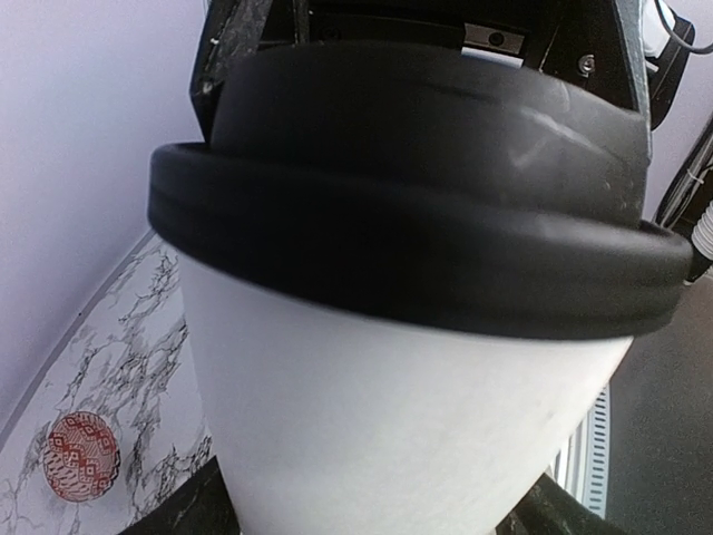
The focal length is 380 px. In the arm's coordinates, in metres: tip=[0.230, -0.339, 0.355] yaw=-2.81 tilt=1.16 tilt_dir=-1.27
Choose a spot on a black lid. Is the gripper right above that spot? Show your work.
Black lid: at (414, 184)
Spot straight below the gripper: (367, 471)
Gap right in the image: about 0.002 m
Gap up in the image: about 0.008 m
Image right, in the arm's axes = (cos(yaw), sin(yaw)) = (cos(-2.81), sin(-2.81)) = (-0.946, -0.326)
Image up, in the arm's axes = (-sin(yaw), cos(yaw)) = (0.326, -0.946)
Move = gap right * image right + gap up * image up = 0.002 * (-0.946, -0.326) + 0.008 * (0.326, -0.946) = (0.001, -0.008) m
Target = tip + move = (0.230, -0.339) + (0.001, -0.008) = (0.231, -0.347) m
Length of the move = sqrt(0.001^2 + (-0.008)^2) = 0.008 m
Lined up (within 0.02 m)? 0.008 < 0.02, so yes
